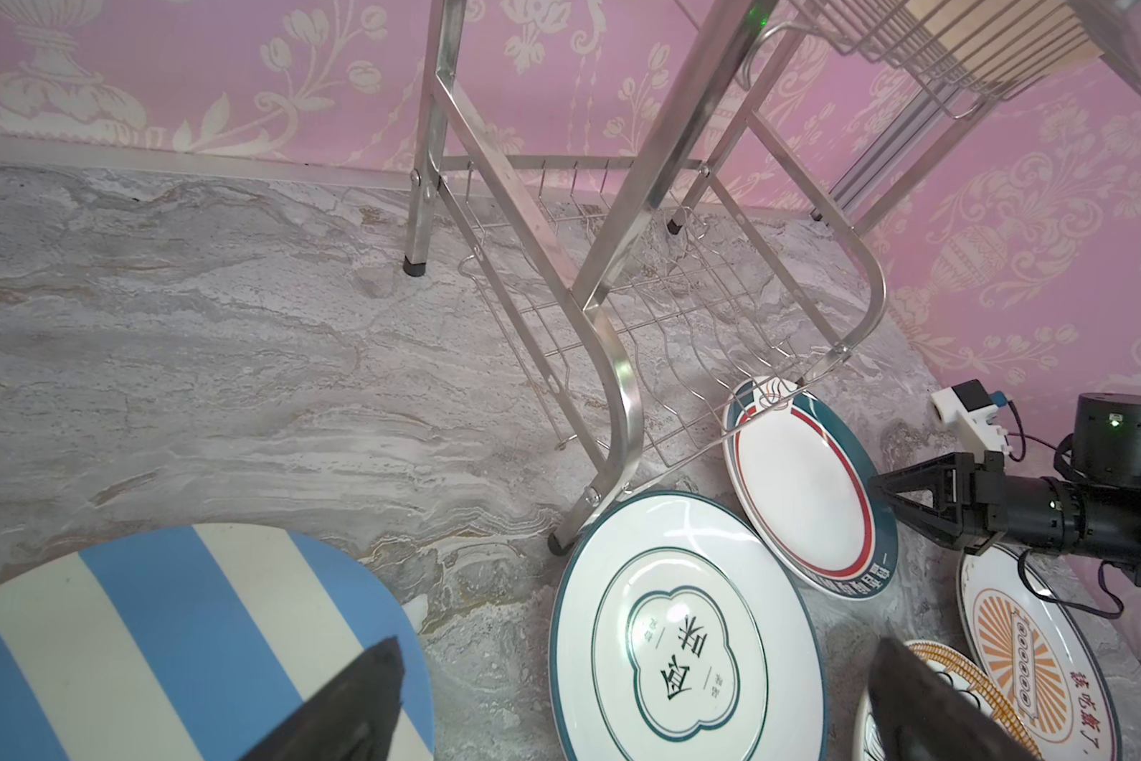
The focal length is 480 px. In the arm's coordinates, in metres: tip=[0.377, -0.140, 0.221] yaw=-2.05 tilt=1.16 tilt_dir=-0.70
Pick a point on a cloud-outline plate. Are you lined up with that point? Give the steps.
Cloud-outline plate: at (685, 653)
Spot straight below the gripper: (443, 739)
Error right in the image ≈ 0.147 m
Error up in the image ≈ 0.047 m
Image right, in the arm's axes = (cos(yaw), sin(yaw)) = (cos(-2.05), sin(-2.05)) = (-0.461, -0.887)
Image up, in the arm's axes = (-sin(yaw), cos(yaw)) = (0.887, -0.461)
Move = error right × image right + error up × image up = 0.147 × (-0.461, -0.887) + 0.047 × (0.887, -0.461) = (-0.026, -0.152) m
New position = tip + move = (0.377, -0.140) + (-0.026, -0.152) = (0.351, -0.292) m
Distance to move = √((-0.026)² + (-0.152)²) = 0.154 m
Lined up (within 0.02 m)? 0.154 ≥ 0.02, so no
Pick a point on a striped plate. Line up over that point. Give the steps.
Striped plate: at (139, 676)
Spot straight below the gripper: (443, 739)
Error right in the image ≈ -0.129 m
Error up in the image ≈ 0.019 m
Image right, in the arm's axes = (cos(yaw), sin(yaw)) = (cos(-2.05), sin(-2.05)) = (-0.461, -0.887)
Image up, in the arm's axes = (-sin(yaw), cos(yaw)) = (0.887, -0.461)
Move = error right × image right + error up × image up = -0.129 × (-0.461, -0.887) + 0.019 × (0.887, -0.461) = (0.076, 0.106) m
New position = tip + move = (0.377, -0.140) + (0.076, 0.106) = (0.453, -0.034) m
Distance to move = √(0.076² + 0.106²) = 0.130 m
Already lined up (within 0.02 m)? 0.130 ≥ 0.02, so no
